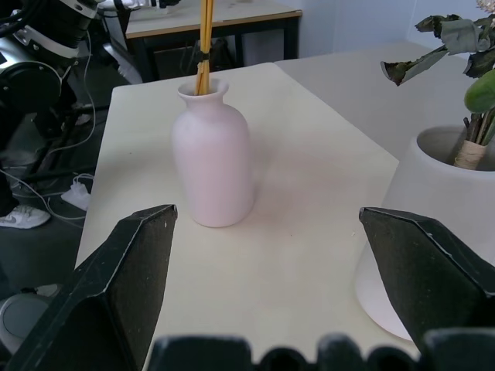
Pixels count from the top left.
the stems depth from viewpoint = 10 inches
the short vase measured width = 3 inches
viewer distance to the short vase = 11 inches
